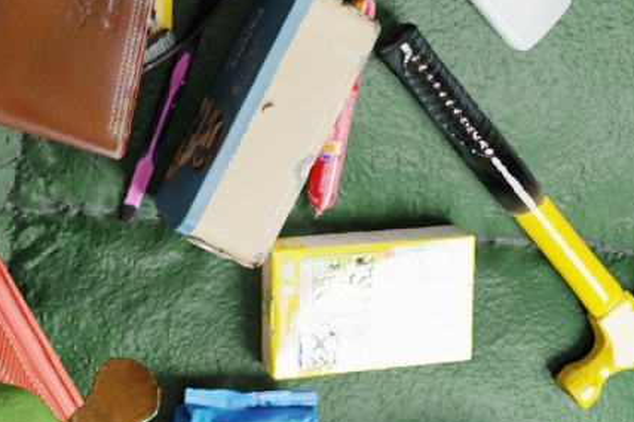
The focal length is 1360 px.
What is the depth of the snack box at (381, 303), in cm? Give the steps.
Edges: (262, 311), (473, 293)
Real size ≈ 13.9 cm
Size in the image = √((473 − 262)² + (311 − 293)²) = 212 px
Depth = focal length × real size ÷ size in the image = 1360 × 13.9 ÷ 212 = 89.2 cm
